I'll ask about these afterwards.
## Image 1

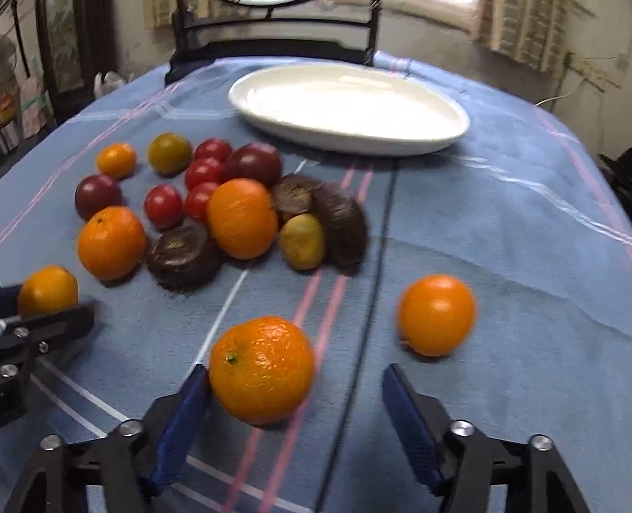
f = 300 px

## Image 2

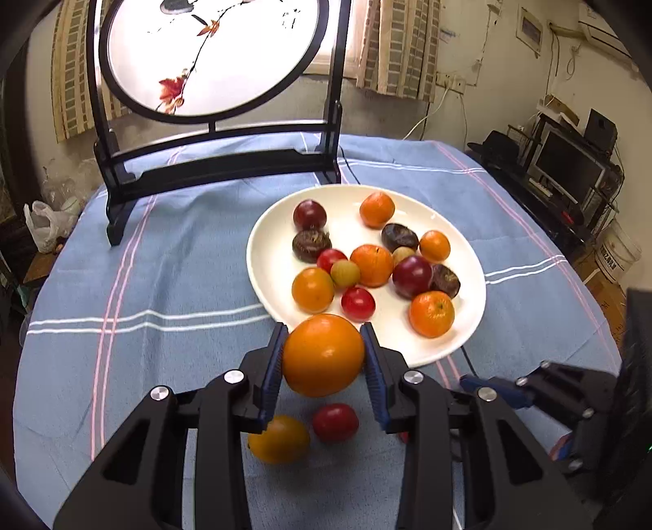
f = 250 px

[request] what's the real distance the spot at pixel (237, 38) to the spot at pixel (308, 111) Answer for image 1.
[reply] The distance is about 11.7 inches.
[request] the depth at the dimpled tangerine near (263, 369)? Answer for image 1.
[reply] 3.6 inches, roughly.
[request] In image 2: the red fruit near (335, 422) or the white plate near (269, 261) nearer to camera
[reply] That would be the red fruit.
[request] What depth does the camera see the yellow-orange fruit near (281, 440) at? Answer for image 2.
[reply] Close to 5.1 inches.
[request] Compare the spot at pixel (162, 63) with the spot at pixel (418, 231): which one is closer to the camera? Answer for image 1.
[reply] It's the spot at pixel (418, 231).
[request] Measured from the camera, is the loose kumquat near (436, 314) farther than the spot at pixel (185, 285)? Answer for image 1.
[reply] no
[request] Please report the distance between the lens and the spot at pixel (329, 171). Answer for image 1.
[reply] 9.0 inches, roughly.
